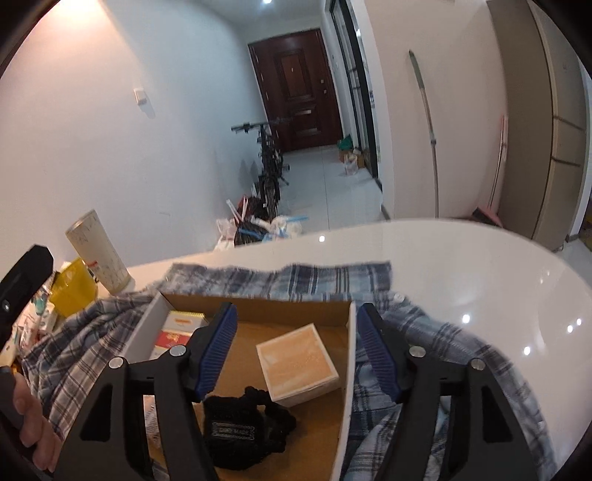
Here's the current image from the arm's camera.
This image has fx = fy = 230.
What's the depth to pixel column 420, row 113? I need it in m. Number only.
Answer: 0.969
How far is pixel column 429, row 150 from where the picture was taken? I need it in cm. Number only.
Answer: 108.5
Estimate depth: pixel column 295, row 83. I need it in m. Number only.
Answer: 3.028
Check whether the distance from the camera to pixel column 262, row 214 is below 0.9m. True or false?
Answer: False.
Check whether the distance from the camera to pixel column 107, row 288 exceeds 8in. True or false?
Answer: True.
